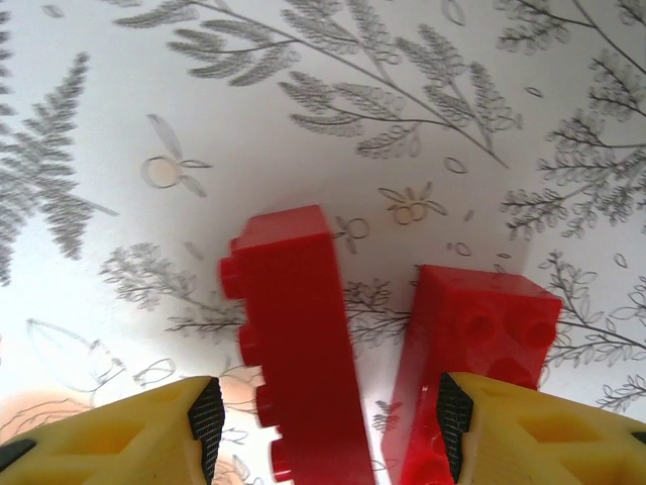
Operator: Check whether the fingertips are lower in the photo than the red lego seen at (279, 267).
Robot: yes
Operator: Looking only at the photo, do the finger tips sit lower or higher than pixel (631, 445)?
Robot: higher
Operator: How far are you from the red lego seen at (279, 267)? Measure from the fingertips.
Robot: about 0.035 metres
